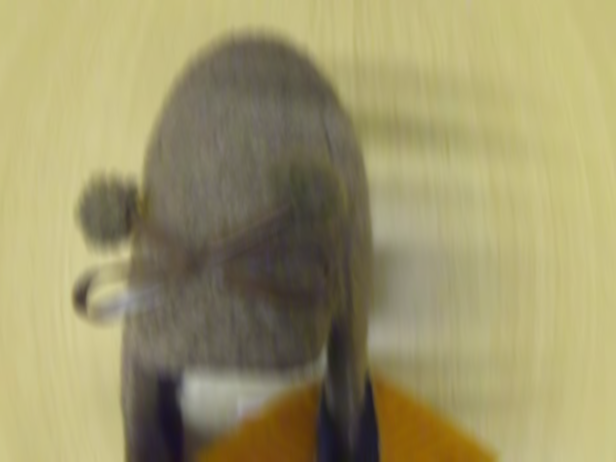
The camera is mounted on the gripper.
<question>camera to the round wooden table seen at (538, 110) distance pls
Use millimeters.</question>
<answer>Approximately 215mm</answer>
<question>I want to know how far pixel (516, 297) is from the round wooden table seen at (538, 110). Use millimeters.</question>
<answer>Approximately 127mm</answer>
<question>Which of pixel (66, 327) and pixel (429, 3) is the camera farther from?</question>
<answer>Pixel (429, 3)</answer>
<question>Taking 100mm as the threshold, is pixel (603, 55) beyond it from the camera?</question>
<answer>Yes</answer>
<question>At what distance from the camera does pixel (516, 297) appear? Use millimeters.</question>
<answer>Approximately 194mm</answer>
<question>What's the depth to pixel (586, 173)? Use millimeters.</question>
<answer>Approximately 209mm</answer>
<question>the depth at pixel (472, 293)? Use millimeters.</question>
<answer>Approximately 193mm</answer>
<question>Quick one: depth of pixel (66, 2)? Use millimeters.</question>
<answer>Approximately 210mm</answer>
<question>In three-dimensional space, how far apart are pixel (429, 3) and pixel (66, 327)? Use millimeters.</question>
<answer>Approximately 299mm</answer>
